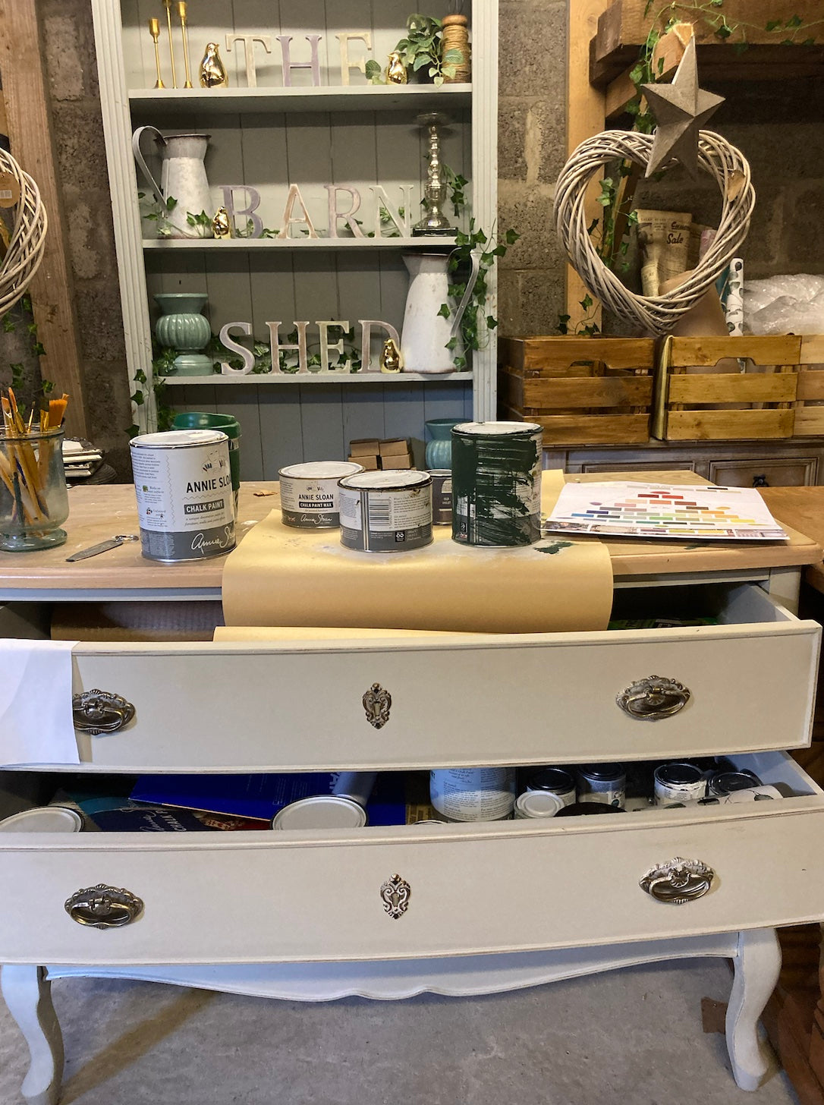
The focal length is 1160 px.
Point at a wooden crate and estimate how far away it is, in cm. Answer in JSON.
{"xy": [579, 388], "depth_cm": 200.6}
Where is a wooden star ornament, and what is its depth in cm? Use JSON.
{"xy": [680, 115], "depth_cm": 164.5}
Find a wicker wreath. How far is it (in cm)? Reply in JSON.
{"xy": [705, 269], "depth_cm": 174.2}
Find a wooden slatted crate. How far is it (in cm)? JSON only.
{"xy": [726, 389], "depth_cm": 197.5}
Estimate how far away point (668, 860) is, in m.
1.223
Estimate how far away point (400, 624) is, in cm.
122.3
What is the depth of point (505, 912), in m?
1.225
